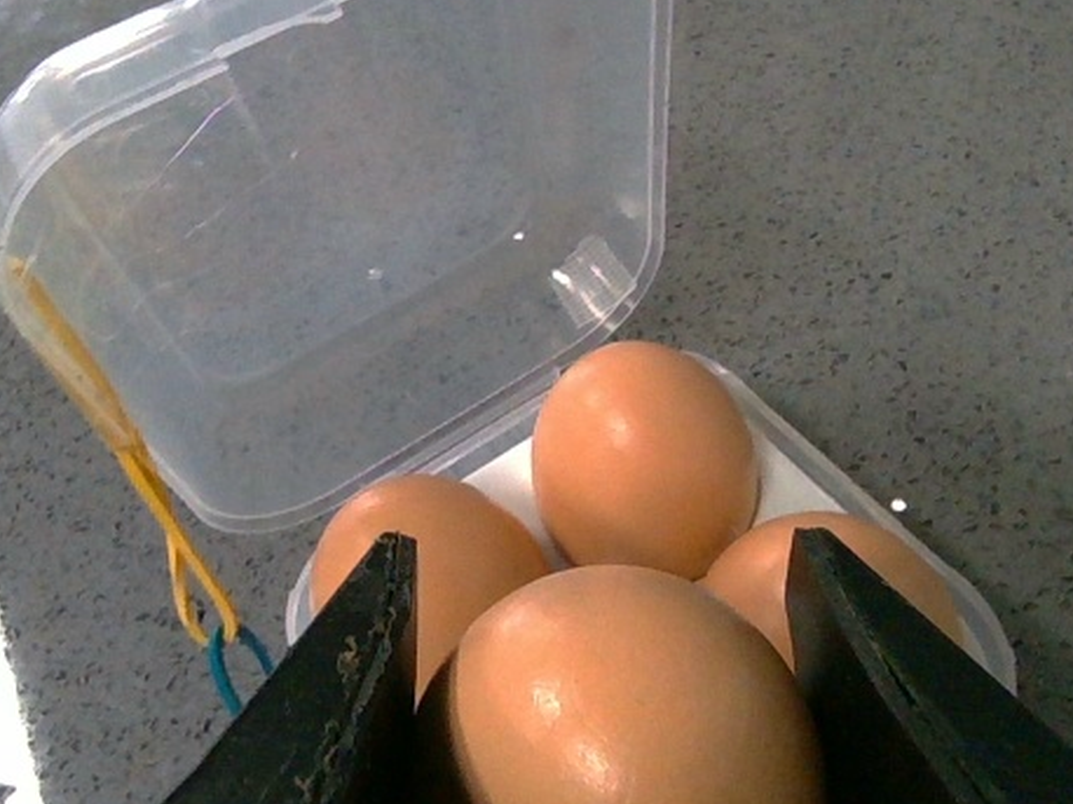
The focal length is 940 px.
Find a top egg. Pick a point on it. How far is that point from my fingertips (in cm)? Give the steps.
Where the fingertips would meet: pixel (579, 563), depth: about 10.0 cm
Top egg: pixel (640, 458), depth: about 15.7 cm
Ahead = object depth - fingertip depth = 15.7 - 10.0 = 5.7 cm
Right of the fingertips: about 1.5 cm
Down from the fingertips: about -0.5 cm
Straight-line distance = sqrt(ahead^2 + right^2 + down^2) = sqrt(5.7^2 + 1.5^2 + (-0.5)^2) = 5.9 cm
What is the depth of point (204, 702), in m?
0.200
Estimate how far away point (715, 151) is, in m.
0.291
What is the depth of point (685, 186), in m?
0.283
